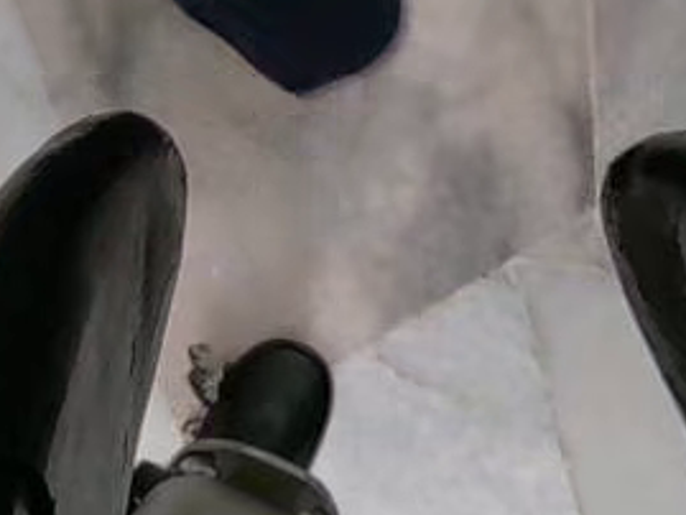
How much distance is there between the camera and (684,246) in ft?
0.295

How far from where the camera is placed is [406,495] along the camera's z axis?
0.663 metres

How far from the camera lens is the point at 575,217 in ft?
2.148

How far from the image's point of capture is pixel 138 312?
0.084 meters

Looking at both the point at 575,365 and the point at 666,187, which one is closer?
the point at 666,187

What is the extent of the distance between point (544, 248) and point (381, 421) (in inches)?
5.82

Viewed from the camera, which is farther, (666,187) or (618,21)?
(618,21)

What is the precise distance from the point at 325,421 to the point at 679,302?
55.9 centimetres

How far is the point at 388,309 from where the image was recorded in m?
0.655

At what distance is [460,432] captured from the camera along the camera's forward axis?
26.02 inches

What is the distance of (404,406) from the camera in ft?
2.163

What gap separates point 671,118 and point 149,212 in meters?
0.610

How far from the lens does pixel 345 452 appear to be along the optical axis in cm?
66.1

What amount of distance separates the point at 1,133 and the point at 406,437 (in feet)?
1.043

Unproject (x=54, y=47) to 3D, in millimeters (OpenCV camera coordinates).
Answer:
(-182, -132, 633)

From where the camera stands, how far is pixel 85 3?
63.2 cm

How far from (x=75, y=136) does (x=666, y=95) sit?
61.2 centimetres

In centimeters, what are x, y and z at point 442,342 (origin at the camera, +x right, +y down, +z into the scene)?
(6.0, 5.2, 65.7)

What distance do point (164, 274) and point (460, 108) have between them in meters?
0.567

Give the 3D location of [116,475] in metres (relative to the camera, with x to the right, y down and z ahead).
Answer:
(-0.017, 0.016, 0.076)
